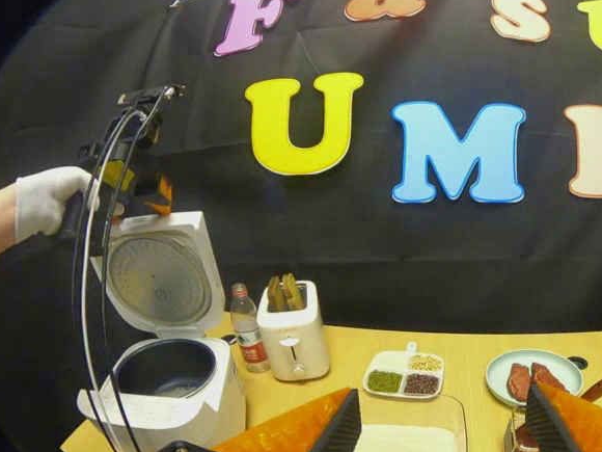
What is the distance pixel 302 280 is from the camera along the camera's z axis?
916mm

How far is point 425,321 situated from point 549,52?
0.940 metres

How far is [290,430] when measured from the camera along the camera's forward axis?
0.102 metres

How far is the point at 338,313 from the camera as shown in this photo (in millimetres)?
899

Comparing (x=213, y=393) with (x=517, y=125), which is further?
(x=517, y=125)

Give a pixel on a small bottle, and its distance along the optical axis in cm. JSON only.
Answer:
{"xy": [248, 341], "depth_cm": 64.8}

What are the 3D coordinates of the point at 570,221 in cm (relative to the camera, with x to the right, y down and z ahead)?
(66.5, -2.6, 63.6)

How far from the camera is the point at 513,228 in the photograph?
703mm

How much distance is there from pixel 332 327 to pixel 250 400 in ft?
1.100

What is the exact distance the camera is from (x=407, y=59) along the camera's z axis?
29.58 inches

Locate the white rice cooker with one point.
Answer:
(172, 397)

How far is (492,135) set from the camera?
2.301 ft

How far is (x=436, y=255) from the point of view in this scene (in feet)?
2.580

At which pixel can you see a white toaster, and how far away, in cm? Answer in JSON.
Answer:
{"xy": [292, 336], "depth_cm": 58.7}

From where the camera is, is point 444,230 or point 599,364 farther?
point 444,230

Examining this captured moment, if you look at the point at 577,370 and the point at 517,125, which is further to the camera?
the point at 517,125

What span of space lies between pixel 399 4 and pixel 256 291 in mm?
1021

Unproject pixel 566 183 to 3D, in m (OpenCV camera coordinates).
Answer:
(0.644, -0.142, 0.633)

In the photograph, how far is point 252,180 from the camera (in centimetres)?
92.2

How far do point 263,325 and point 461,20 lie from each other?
0.979 m
